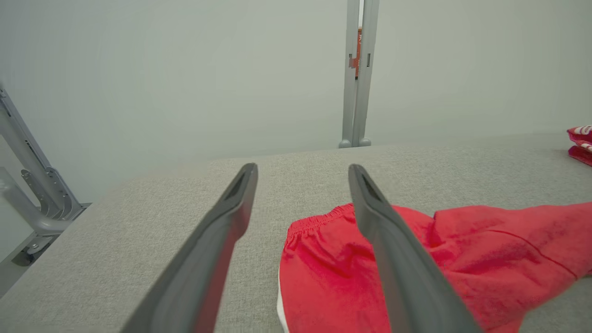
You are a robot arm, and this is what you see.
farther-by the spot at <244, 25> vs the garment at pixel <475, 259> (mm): 407
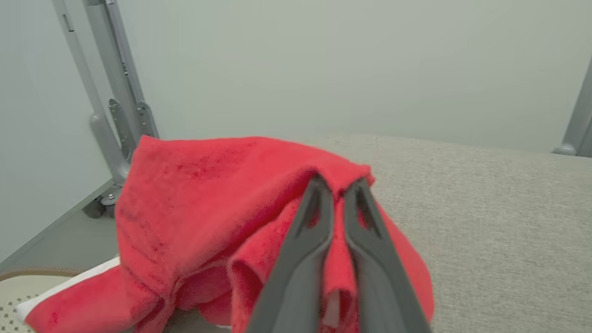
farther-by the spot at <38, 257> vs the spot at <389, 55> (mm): 114
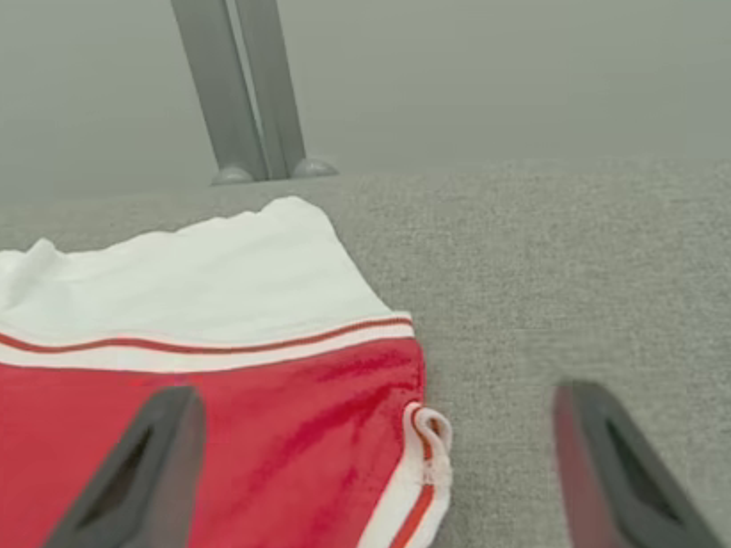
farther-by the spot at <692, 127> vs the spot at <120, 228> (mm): 297
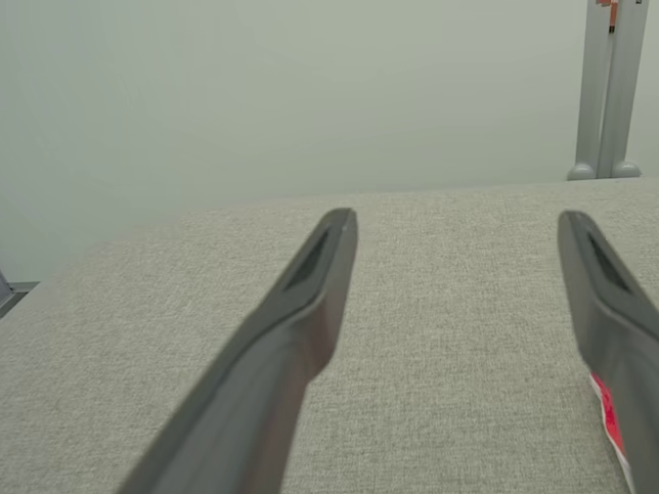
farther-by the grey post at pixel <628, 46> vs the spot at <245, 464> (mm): 500
